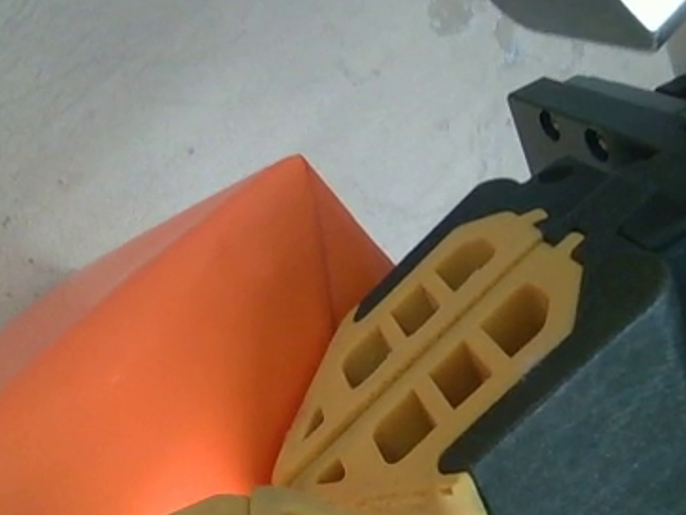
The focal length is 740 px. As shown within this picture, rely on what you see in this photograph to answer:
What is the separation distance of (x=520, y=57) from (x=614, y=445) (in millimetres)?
397

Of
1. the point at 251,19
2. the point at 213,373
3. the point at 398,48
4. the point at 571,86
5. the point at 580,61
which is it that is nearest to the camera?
the point at 213,373

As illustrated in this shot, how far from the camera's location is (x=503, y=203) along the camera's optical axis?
134mm

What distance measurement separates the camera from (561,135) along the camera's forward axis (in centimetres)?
14.7

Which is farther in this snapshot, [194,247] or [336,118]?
[336,118]

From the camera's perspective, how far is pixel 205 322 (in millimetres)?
133

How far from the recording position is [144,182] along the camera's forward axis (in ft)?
0.97

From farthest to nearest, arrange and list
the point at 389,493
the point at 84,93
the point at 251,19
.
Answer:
the point at 251,19 → the point at 84,93 → the point at 389,493

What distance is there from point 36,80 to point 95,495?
0.21 m

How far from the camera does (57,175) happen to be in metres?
0.27

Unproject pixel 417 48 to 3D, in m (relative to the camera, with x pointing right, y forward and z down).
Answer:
(0.040, 0.413, -0.115)

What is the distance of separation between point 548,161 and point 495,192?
2.5 cm

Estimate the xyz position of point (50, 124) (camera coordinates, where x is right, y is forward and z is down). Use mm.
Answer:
(-115, 277, -53)

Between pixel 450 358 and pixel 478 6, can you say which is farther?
pixel 478 6

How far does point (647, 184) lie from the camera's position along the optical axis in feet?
0.38

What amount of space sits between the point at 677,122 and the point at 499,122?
0.32 meters

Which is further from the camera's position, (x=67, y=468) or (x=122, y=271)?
(x=122, y=271)

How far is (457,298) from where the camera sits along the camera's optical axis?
0.12 m

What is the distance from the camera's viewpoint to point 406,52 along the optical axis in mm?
406

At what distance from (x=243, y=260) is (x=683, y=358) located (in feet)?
0.24

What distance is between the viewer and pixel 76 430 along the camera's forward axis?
0.12 meters

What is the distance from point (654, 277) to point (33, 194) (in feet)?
0.76

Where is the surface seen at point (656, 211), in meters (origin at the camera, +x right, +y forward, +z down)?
(0.043, 0.109, -0.006)
